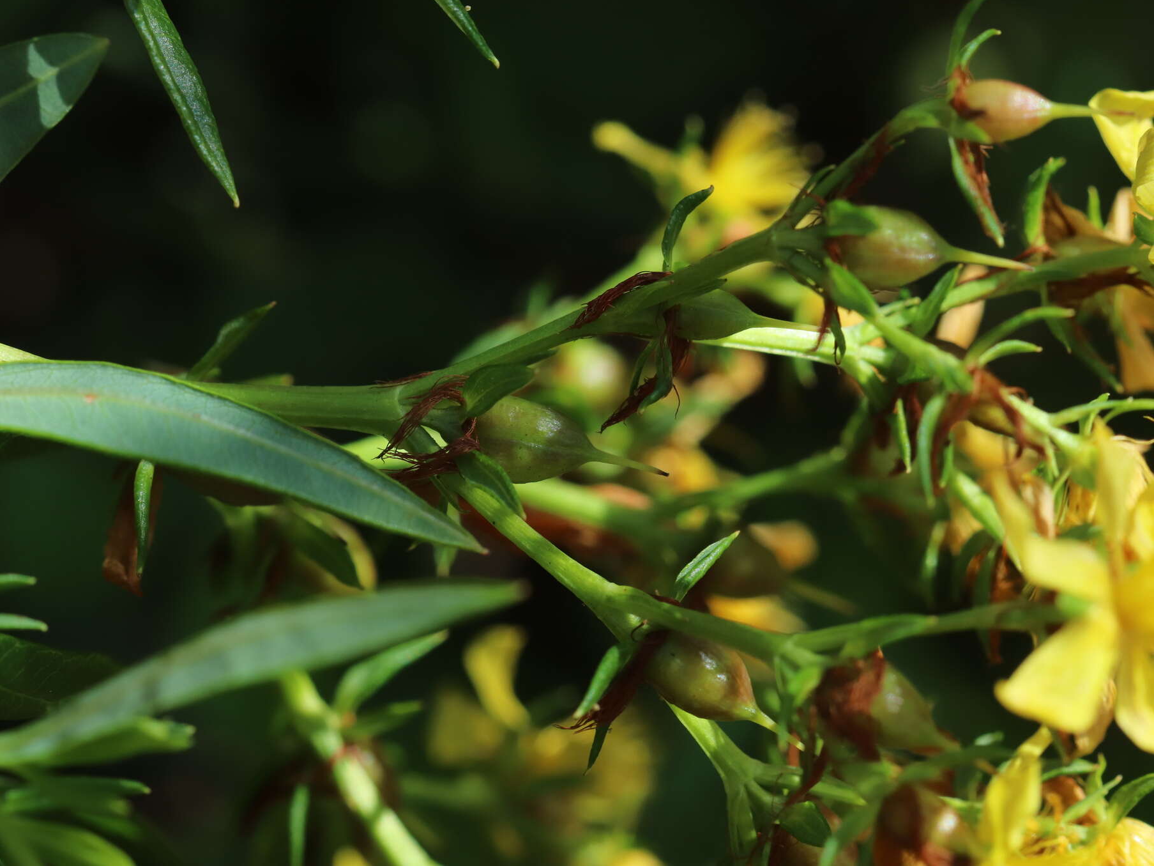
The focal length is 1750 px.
Input: What distance is the narrow lanceolate leaf at (167, 436) from the camera at? Use a full sentence.
Output: The narrow lanceolate leaf at (167, 436) is at a depth of 9 centimeters.
Input: How far are the green seed capsule at (902, 250) and the yellow petal at (1013, 798) from each other? Use a full sentence.
Output: As the crow flies, the green seed capsule at (902, 250) to the yellow petal at (1013, 798) is 3 centimeters.
Input: Compute the depth of the green seed capsule at (902, 250) in camera coordinates. Use a full sentence.
Output: From the viewpoint of this photo, the green seed capsule at (902, 250) is 10 centimeters away.
Input: Estimate how far from the lens the yellow petal at (1013, 798) is. Use a full sentence.
Output: The picture puts the yellow petal at (1013, 798) at a depth of 9 centimeters.
Input: What is the depth value of the spot at (827, 250)? Use a full sentence.
Output: In camera coordinates, the spot at (827, 250) has a depth of 10 centimeters.
Input: The spot at (895, 231): less than 20 centimeters from camera? Reply YES or NO.
Output: YES
Input: How far from the camera would you say the spot at (248, 427) is? Use a full sentence.
Output: The spot at (248, 427) appears at a camera distance of 10 centimeters.
Input: depth from camera for the spot at (843, 222)
Use a full sentence.
Output: Along the camera's viewing axis, the spot at (843, 222) is 9 centimeters out.
